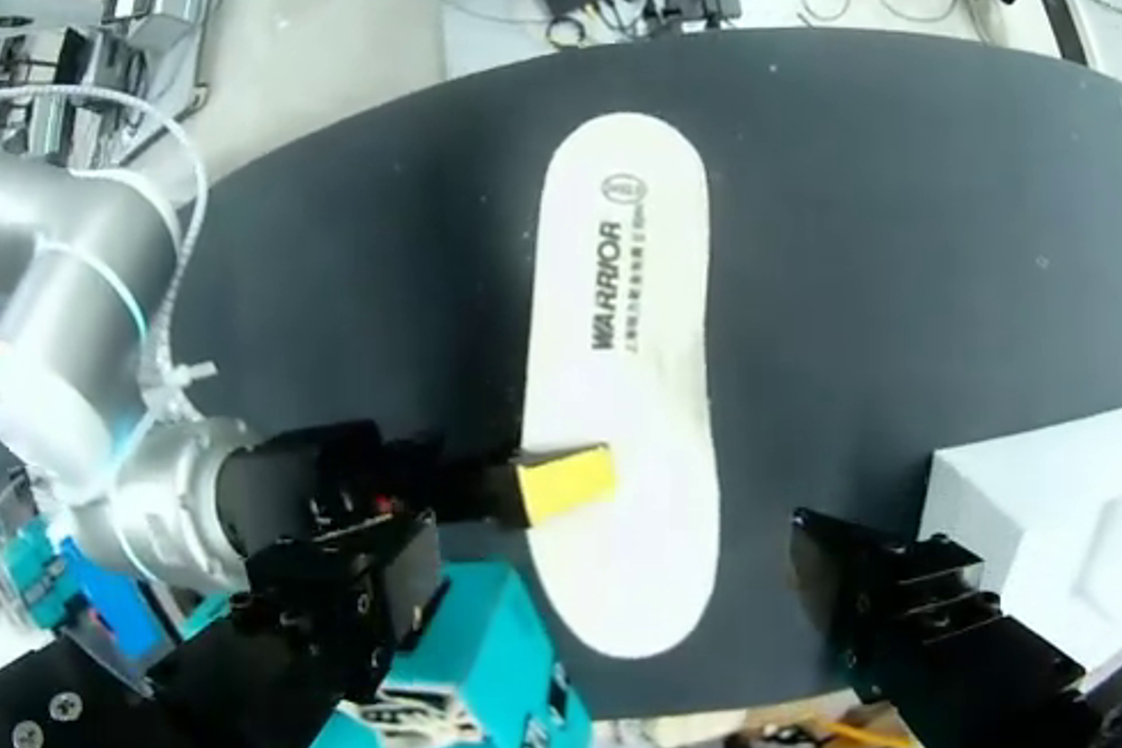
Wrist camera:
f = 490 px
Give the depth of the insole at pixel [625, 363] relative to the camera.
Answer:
19.0 centimetres
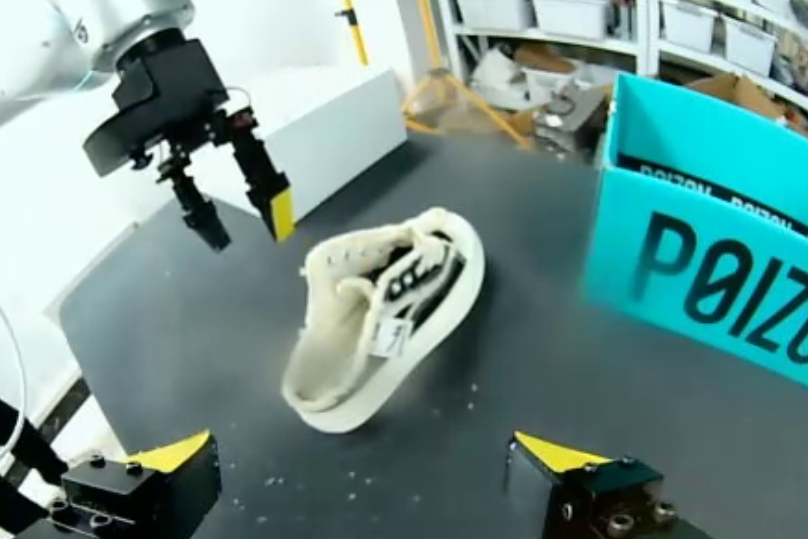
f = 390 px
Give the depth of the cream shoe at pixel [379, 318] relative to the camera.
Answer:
32.1 centimetres
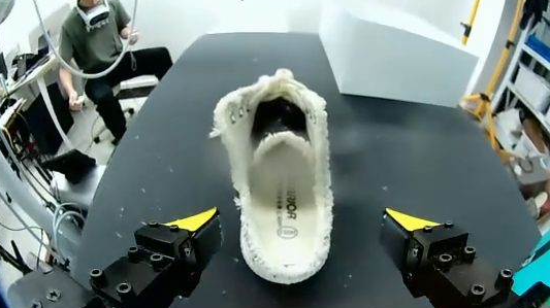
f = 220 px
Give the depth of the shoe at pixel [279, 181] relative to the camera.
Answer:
19.7 centimetres
